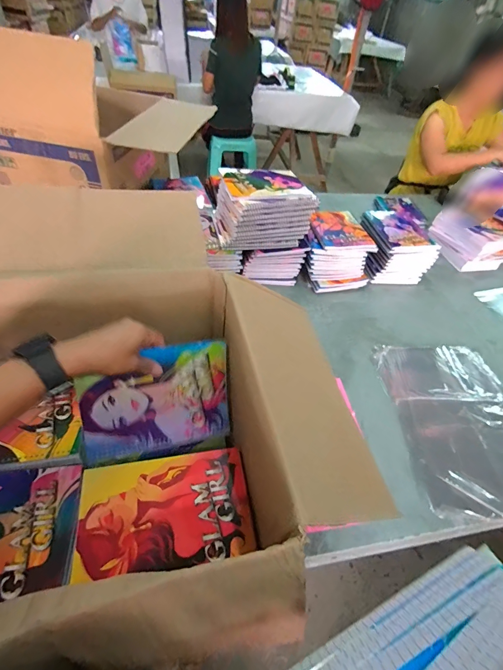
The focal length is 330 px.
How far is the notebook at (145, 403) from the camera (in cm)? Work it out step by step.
Opposite edges: (80, 413), (227, 390)
Actual size: about 20.9 cm
Size in the image = sqrt((227 - 80)^2 + (413 - 390)^2) = 149 px
Depth = focal length * actual size / size in the image = 330 * 20.9 / 149 = 46.3 cm
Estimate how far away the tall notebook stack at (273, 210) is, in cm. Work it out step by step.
Opposite edges: (215, 207), (318, 207)
Actual size: about 26.2 cm
Size in the image = 318 - 215 = 103 px
Depth = focal length * actual size / size in the image = 330 * 26.2 / 103 = 83.9 cm
